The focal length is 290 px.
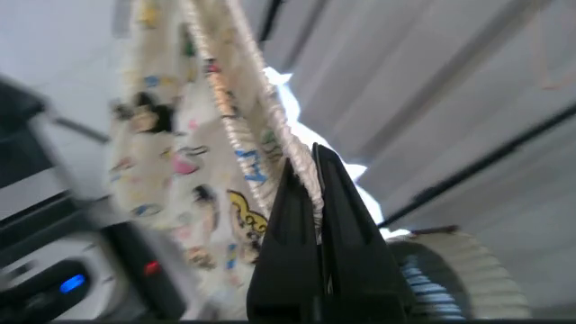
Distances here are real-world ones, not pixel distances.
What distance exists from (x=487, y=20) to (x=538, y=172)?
47.2 centimetres

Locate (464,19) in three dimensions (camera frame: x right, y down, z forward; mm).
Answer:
(525, -416, 834)

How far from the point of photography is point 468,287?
34.91 inches

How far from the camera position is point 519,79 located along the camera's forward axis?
0.800 meters

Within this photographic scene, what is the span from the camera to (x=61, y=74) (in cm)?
108.2

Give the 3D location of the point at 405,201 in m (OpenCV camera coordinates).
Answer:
(0.503, 0.166, 1.208)

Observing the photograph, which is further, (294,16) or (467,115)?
(294,16)

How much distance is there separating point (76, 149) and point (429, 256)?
4.030 ft

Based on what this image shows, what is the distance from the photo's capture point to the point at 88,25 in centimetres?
122.9

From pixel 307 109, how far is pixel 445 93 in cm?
60.8

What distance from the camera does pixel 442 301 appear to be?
0.961 m

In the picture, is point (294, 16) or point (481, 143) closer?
point (481, 143)

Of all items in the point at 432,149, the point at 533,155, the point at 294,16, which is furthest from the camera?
the point at 294,16

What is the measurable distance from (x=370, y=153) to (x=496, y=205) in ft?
1.610

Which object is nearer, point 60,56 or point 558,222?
point 558,222

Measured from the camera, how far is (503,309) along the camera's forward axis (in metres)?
0.804

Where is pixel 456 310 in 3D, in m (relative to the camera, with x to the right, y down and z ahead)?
(0.548, 0.478, 0.910)

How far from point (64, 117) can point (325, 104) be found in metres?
1.007

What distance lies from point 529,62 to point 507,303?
2.200ft

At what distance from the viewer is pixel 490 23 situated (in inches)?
31.55

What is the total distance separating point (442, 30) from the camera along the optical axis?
88.4cm

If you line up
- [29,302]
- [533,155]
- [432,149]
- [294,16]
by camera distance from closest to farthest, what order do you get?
[29,302] < [533,155] < [432,149] < [294,16]

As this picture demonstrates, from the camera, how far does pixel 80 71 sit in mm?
1118
